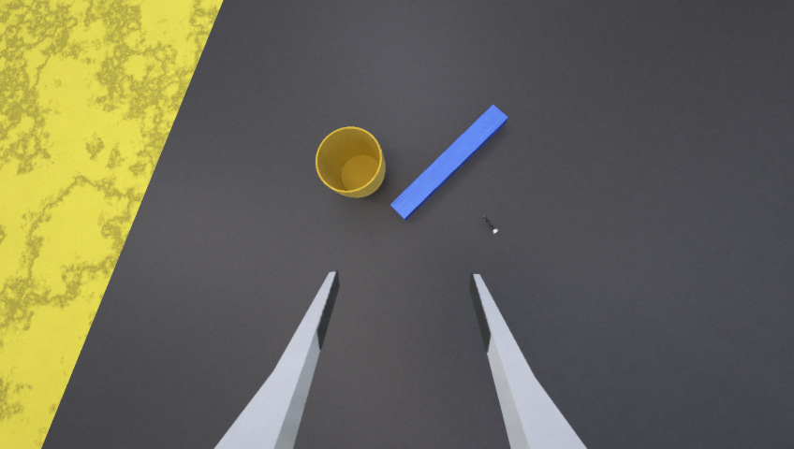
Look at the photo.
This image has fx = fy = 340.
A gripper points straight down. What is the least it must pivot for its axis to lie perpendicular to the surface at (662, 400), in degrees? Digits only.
0

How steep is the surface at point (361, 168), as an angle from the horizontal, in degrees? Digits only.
0

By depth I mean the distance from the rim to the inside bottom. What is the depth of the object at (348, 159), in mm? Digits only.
44

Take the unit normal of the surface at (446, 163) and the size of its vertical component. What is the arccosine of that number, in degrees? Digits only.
0

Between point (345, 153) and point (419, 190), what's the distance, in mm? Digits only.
76

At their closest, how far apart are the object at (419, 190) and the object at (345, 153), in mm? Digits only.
18

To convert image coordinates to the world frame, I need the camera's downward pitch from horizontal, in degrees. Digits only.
79

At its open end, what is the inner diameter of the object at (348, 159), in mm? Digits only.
51

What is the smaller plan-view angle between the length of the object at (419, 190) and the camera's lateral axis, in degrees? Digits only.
44

